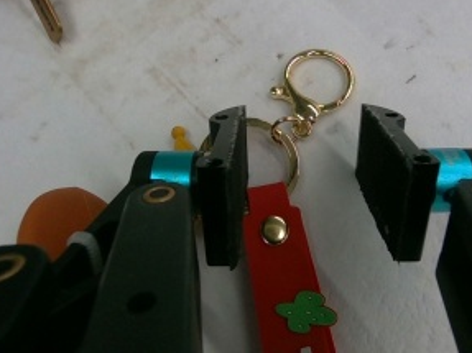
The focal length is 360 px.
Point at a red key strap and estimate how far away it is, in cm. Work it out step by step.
Pixel: (288, 266)
Opposite edges: (248, 276), (313, 266)
Apparent span = sqrt((313 - 248)^2 + (276 - 266)^2) = 66 px
Real span ≈ 1.7 cm
Distance from the camera = focal length * real span / apparent span = 360 * 1.7 / 66 = 9.3 cm
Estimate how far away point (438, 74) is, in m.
0.12
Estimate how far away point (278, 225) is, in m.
0.10
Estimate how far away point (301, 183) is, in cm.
10.7
